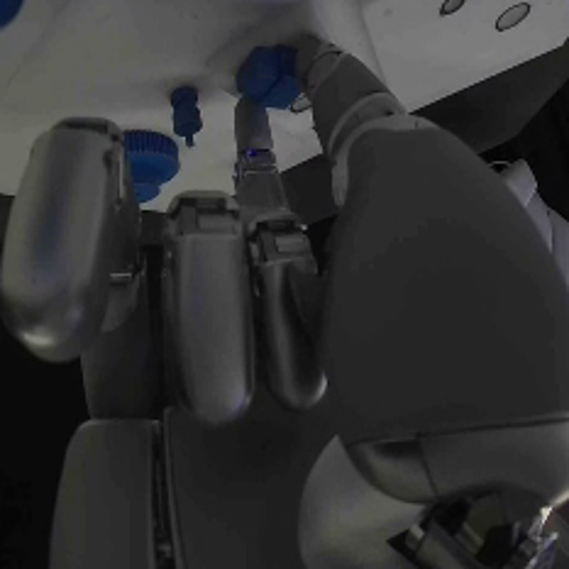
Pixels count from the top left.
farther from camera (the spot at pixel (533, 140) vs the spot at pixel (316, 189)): The spot at pixel (533, 140)
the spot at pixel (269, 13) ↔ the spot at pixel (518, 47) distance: 18.2 cm
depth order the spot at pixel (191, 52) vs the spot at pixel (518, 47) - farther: The spot at pixel (518, 47)
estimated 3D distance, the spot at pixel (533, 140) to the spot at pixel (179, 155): 159.7 cm
